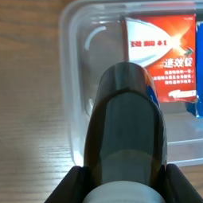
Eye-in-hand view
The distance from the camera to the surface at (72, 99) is 0.286 metres.
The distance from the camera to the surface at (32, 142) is 0.294 metres.
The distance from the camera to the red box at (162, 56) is 0.240 metres.
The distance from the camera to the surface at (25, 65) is 0.274 metres.
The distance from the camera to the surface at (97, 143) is 0.097 metres.
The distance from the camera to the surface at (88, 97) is 0.286 metres.
